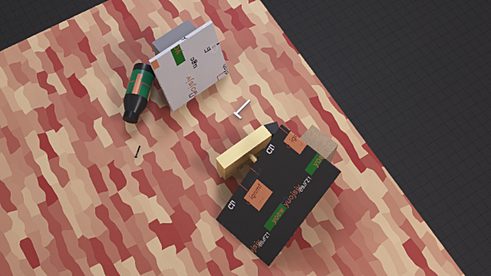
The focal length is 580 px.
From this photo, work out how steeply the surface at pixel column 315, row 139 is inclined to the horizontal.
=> 0°
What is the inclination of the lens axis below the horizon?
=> 67°
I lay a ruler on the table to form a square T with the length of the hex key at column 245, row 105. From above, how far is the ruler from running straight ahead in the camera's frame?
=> 48°
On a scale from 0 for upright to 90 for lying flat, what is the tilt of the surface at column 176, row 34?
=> 90°
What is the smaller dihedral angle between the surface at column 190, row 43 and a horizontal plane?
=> 70°
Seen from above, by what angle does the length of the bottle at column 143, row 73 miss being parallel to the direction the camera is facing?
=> 10°
